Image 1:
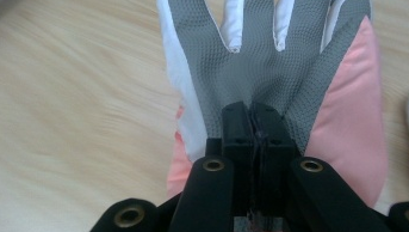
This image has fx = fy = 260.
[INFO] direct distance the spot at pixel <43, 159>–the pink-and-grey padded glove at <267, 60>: 173 millimeters
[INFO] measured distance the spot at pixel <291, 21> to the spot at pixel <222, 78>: 59 millimeters
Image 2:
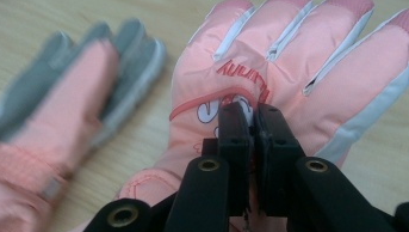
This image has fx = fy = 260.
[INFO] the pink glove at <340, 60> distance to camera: 110 millimeters
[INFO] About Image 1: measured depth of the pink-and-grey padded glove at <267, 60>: 144 millimeters
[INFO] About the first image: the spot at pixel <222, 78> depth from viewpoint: 135 millimeters
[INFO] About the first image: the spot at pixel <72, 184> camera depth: 184 millimeters
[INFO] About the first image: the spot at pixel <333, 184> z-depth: 63 millimeters
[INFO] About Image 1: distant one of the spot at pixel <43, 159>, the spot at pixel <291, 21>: the spot at pixel <43, 159>
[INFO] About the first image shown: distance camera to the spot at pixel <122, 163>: 187 millimeters
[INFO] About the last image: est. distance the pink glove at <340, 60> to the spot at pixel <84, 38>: 240 millimeters
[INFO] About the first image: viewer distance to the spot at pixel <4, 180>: 193 millimeters
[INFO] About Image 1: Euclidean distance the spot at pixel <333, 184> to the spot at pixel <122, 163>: 154 millimeters
